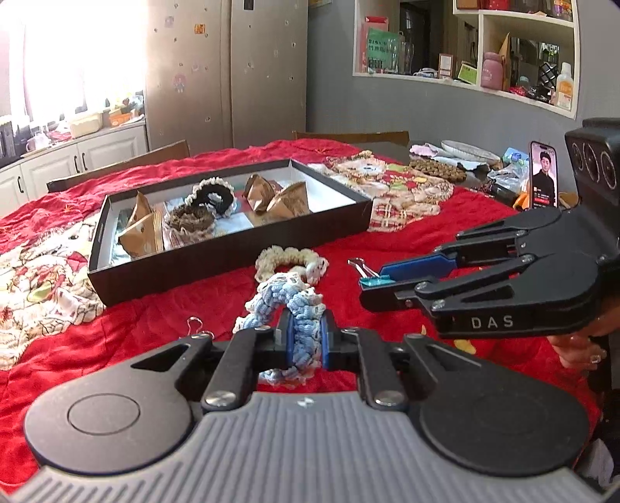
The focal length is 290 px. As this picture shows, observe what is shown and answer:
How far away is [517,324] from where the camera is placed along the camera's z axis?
98 millimetres

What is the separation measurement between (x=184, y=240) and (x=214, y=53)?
4.320 feet

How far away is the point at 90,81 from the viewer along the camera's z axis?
135.7 centimetres

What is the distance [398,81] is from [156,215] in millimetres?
1197

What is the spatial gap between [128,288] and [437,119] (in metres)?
1.15

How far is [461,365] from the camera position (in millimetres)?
73

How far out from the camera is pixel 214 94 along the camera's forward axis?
4.169 ft

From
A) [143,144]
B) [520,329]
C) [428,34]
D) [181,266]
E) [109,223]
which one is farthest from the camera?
[428,34]

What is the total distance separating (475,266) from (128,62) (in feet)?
7.49

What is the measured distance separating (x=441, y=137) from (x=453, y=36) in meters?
1.39

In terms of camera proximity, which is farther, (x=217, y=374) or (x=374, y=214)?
(x=374, y=214)

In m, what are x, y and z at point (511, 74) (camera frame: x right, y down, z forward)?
(0.746, -0.625, 0.706)

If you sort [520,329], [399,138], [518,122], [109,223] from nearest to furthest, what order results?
[520,329], [109,223], [518,122], [399,138]

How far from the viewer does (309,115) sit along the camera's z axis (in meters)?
1.65

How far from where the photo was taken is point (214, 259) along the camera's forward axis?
262 mm

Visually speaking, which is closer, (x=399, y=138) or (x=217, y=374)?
(x=217, y=374)

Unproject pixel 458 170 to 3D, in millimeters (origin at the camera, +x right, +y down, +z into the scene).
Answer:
(390, -192, 648)

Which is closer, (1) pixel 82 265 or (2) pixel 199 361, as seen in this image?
(2) pixel 199 361

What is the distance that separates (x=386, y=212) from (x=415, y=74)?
40.33 inches

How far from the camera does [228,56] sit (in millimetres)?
1202

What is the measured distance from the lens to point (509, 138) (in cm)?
72.2

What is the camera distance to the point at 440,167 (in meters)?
0.67

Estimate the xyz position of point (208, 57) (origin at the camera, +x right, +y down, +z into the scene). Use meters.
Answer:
(-0.485, -0.937, 1.152)
